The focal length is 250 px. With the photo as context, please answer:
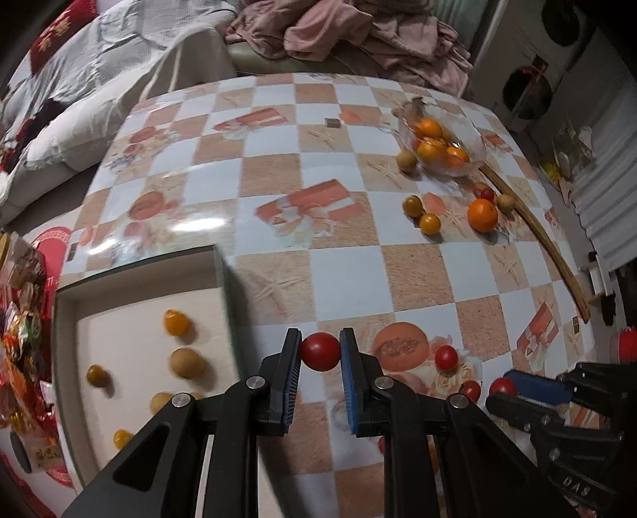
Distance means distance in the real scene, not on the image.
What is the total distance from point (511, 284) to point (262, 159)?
31.9cm

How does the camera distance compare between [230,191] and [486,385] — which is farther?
[230,191]

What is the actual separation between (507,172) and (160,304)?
1.651 ft

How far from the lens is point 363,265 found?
0.697ft

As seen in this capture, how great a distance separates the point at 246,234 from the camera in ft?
0.704

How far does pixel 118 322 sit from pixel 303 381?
7.10 inches

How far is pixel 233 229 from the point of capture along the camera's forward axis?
0.215 meters

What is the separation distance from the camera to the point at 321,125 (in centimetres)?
28.3

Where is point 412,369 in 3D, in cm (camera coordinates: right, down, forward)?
(7.5, 8.0, 18.2)

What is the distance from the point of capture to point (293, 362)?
92 millimetres

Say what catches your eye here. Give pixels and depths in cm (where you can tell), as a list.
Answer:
- glass bowl (476,146)
- tray (223,305): 15.6 cm

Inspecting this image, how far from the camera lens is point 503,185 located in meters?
0.267

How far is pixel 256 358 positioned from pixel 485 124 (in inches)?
21.79

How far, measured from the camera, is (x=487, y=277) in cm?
21.9

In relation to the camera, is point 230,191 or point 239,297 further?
point 230,191

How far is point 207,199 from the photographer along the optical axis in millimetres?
227

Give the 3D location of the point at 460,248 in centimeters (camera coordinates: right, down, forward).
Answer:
(14.7, -2.5, 22.9)
